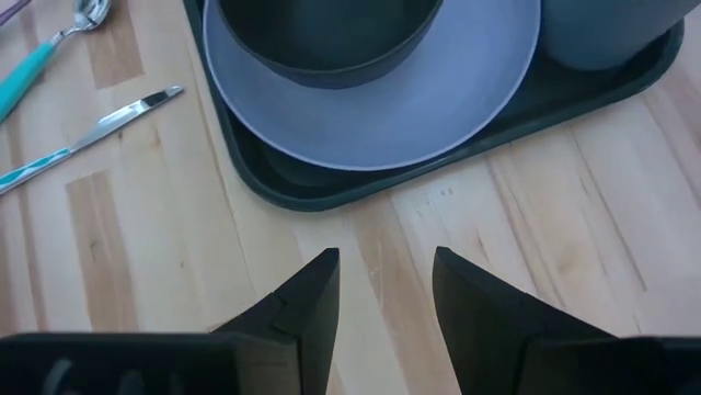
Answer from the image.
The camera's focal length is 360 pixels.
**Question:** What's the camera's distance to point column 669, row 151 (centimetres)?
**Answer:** I'd say 26.2 cm.

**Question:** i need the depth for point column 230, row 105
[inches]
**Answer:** Estimated at 10.3 in.

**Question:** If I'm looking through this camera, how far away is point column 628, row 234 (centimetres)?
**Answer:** 25.5 cm or so.

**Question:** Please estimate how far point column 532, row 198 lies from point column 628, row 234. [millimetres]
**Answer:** It comes to 71 mm.

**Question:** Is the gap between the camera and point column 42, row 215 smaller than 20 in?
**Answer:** yes

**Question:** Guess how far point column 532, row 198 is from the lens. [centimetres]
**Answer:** Maybe 26.5 cm.

